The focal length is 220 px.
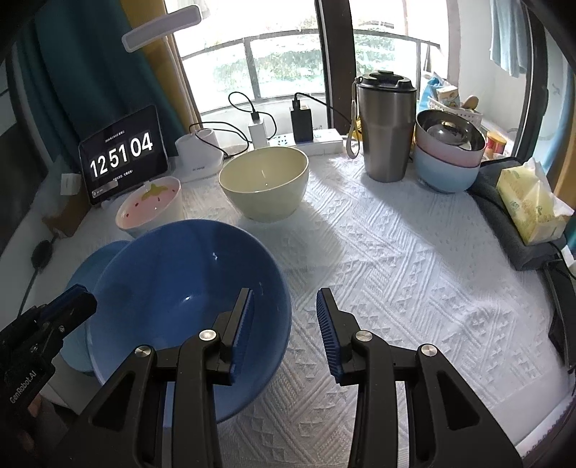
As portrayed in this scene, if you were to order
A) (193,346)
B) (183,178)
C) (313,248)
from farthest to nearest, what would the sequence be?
(183,178) → (313,248) → (193,346)

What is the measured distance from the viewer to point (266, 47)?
1.34 meters

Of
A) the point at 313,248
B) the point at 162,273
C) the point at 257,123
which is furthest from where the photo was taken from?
the point at 257,123

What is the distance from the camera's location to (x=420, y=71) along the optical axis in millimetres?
1359

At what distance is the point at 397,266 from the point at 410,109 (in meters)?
0.21

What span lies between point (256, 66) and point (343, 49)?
1.53 meters

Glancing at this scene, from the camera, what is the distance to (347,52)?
371 mm

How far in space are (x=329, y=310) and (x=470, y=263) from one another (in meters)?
0.23

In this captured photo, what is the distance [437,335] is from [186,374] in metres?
0.21

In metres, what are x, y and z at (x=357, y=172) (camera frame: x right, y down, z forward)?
(0.123, -0.107, 0.354)

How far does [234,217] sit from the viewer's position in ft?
1.05

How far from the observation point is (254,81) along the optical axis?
1.57 m

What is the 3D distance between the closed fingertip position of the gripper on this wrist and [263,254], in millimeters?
42

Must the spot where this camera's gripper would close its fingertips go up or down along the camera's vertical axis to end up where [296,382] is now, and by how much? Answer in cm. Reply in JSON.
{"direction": "down", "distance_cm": 9.0}

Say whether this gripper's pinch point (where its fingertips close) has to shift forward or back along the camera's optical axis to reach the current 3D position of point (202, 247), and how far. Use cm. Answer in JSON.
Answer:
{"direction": "forward", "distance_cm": 5.9}

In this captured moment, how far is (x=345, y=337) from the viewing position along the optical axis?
77 mm

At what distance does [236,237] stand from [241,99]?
2.01 m

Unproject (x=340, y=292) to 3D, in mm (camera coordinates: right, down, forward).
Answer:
(56, 58, 217)

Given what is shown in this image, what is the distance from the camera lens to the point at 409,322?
0.582 ft

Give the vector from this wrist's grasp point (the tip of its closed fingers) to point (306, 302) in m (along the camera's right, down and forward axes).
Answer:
(0.021, 0.031, 0.086)

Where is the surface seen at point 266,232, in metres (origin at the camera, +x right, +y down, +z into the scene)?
(-0.024, -0.004, 0.288)

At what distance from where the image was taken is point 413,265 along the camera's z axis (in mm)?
219

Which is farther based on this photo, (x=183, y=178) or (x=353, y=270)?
(x=183, y=178)

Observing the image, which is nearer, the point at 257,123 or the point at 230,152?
the point at 257,123

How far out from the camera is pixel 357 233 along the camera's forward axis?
0.871 feet

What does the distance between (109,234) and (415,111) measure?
0.57 m

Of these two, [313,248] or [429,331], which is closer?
[429,331]
